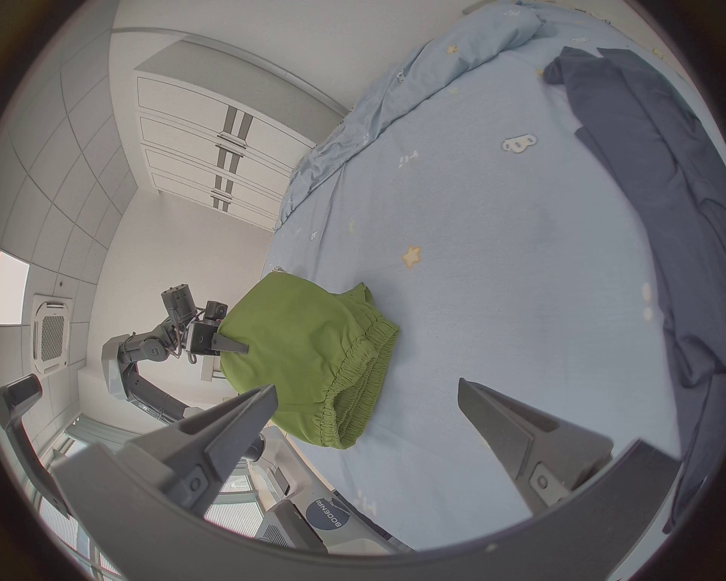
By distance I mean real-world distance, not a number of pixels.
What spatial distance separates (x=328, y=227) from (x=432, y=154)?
1.169 feet

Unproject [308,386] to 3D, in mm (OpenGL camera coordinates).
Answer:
(-73, -129, -248)

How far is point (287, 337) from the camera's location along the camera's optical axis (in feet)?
0.850

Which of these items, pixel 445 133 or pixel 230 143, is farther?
pixel 230 143

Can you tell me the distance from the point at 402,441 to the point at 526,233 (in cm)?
28.9

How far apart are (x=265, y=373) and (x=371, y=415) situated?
167 millimetres

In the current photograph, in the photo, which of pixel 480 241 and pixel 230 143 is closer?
pixel 480 241

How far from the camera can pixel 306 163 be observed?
0.862 m

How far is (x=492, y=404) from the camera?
0.061 m

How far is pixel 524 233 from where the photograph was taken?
0.173 metres

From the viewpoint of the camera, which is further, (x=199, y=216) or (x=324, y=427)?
(x=199, y=216)

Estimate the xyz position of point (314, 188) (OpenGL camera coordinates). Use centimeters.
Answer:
(-21.8, 47.2, -82.3)

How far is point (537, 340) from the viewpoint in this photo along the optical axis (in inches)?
5.60

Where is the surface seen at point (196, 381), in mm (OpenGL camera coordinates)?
(-2701, -1467, -2411)

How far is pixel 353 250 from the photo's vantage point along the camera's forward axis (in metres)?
0.423

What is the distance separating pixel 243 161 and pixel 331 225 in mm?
1408

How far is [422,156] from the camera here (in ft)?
1.087

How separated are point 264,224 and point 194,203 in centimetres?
99.8

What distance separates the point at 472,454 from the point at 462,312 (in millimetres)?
157

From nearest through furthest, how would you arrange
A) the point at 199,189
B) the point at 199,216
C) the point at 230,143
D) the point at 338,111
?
the point at 230,143 < the point at 338,111 < the point at 199,189 < the point at 199,216

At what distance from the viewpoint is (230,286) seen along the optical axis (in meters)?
2.617

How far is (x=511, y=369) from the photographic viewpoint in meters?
0.154

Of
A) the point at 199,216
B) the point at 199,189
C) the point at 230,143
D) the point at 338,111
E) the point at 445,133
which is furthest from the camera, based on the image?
the point at 199,216
